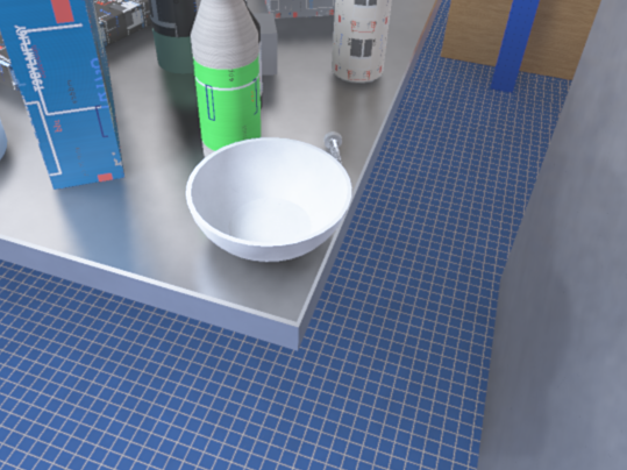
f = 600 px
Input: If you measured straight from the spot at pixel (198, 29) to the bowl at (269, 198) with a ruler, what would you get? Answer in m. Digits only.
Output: 0.135
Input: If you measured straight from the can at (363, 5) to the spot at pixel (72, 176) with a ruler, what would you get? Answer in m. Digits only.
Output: 0.293
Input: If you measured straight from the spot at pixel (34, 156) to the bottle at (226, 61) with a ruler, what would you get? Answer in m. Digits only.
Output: 0.196
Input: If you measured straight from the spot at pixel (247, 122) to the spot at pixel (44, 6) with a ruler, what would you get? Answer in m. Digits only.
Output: 0.164
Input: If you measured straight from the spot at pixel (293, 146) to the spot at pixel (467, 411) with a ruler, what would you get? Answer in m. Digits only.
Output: 0.859
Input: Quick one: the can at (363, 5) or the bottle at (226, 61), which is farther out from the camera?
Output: can
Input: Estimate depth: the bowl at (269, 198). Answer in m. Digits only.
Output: 0.461
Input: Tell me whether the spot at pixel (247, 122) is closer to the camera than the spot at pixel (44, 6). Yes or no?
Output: No.
